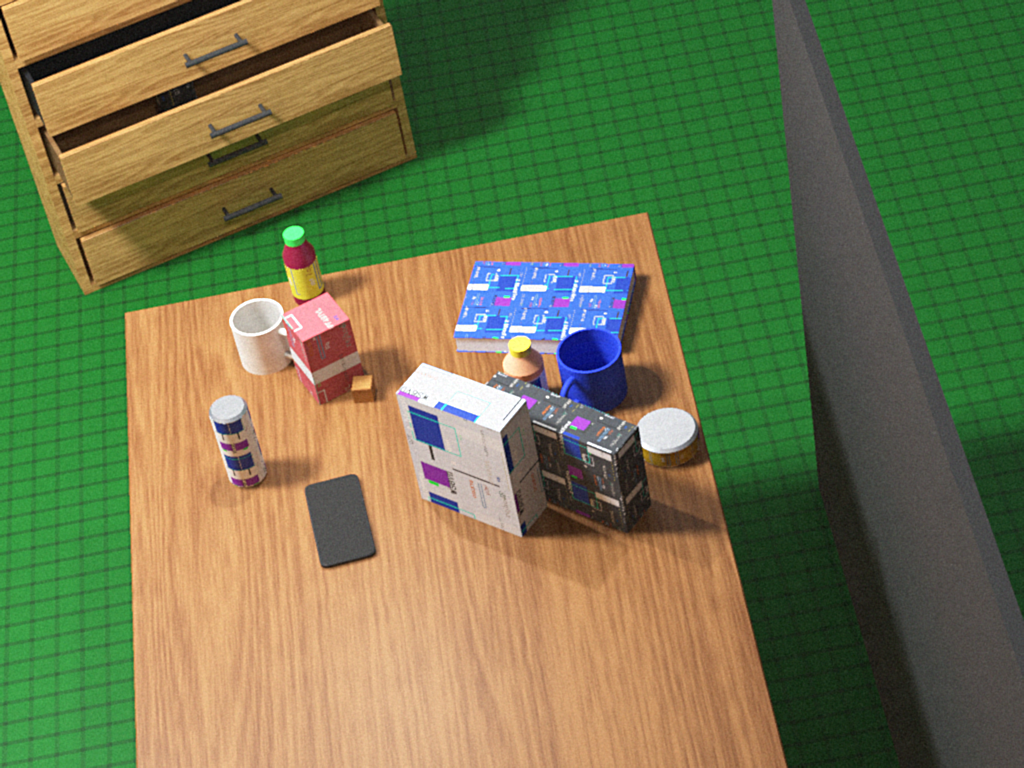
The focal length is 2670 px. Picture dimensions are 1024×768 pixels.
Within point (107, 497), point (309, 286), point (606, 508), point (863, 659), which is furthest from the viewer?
point (107, 497)

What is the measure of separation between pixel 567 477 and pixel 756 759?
494 mm

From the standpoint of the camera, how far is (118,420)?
4813 millimetres

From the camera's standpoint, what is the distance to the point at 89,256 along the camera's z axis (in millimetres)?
5013

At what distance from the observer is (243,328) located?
386.5 centimetres

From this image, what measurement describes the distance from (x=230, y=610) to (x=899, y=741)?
1.06 m

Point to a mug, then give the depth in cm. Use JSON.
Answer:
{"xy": [261, 336], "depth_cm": 379.6}

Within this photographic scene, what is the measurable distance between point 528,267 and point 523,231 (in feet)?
3.75

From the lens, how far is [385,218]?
5.11 meters

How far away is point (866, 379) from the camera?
351.3 cm

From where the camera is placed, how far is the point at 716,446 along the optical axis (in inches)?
179.11

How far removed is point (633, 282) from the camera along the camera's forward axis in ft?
12.69

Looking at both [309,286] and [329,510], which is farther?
[309,286]

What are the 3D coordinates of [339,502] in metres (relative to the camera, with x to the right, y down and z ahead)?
(-0.234, 0.161, 3.630)

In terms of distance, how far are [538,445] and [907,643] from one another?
580mm

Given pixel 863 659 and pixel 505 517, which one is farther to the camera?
pixel 863 659

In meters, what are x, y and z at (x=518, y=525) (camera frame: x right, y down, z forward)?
(0.009, 0.187, 3.530)

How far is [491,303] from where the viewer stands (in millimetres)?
3844
